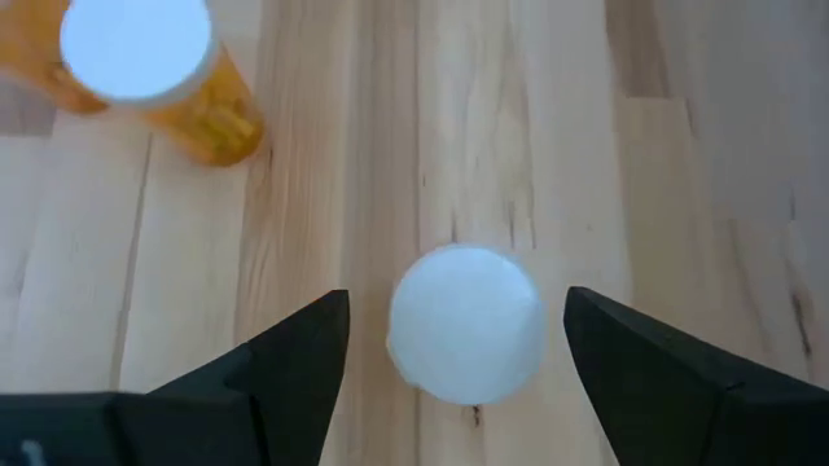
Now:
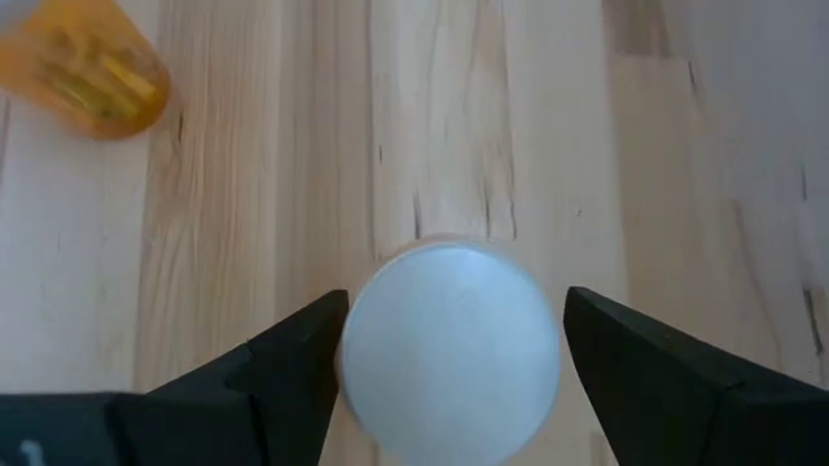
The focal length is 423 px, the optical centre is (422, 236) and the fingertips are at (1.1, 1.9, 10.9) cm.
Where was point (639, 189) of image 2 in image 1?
[642, 209]
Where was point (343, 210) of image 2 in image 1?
[395, 222]
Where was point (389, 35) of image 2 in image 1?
[432, 88]
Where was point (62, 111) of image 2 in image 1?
[190, 146]
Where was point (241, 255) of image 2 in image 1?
[315, 258]
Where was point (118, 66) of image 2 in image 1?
[231, 114]
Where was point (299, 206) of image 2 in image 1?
[360, 220]
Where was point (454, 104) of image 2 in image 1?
[484, 140]
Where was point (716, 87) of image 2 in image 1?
[712, 121]
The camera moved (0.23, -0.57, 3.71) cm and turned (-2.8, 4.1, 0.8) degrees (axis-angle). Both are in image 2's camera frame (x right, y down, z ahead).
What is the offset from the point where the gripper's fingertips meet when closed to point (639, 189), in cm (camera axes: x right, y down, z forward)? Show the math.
In image 1: (642, 209)
Lens distortion: small
Corrected for the turn = (642, 209) rotated by (2.8, -4.1, -0.8) degrees = (605, 187)
Shift in x = 605 - 639 = -34 px
Pixels from centre = 605 - 422 = 183 px
Depth = (focal length · move right - pixels from centre · move ahead) / shift = (423 · 0.23 - 183 · 3.71) / (-34) = (97.29 - 678.93) / (-34) = -581.64 / (-34) = 17.1 cm
Right of the camera = (x - centre x) · depth / focal length = (639 - 422) · 17.1 / 423 = 8.8 cm
Down from the camera = (y - centre y) · depth / focal length = (189 - 236) · 17.1 / 423 = -1.9 cm
From the fingertips = (right, down, depth) - fingertips = (8.8, -1.9, 17.1) - (1.1, 1.9, 10.9) = (7.7, -3.8, 6.2) cm
Between the fingers? no
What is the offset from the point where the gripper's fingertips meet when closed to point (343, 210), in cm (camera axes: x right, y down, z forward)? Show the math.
In image 1: (395, 222)
Lens distortion: small
Corrected for the turn = (395, 222) rotated by (2.8, -4.1, -0.8) degrees = (364, 202)
Shift in x = 364 - 343 = 21 px
Pixels from centre = 364 - 422 = -58 px
Depth = (focal length · move right - pixels from centre · move ahead) / shift = (423 · 0.23 - (-58) · 3.71) / 21 = (97.29 - (-215.18)) / 21 = 312.47 / 21 = 14.9 cm
Right of the camera = (x - centre x) · depth / focal length = (343 - 422) · 14.9 / 423 = -2.8 cm
Down from the camera = (y - centre y) · depth / focal length = (210 - 236) · 14.9 / 423 = -0.9 cm
From the fingertips = (right, down, depth) - fingertips = (-2.8, -0.9, 14.9) - (1.1, 1.9, 10.9) = (-3.9, -2.8, 4.0) cm
Between the fingers? no
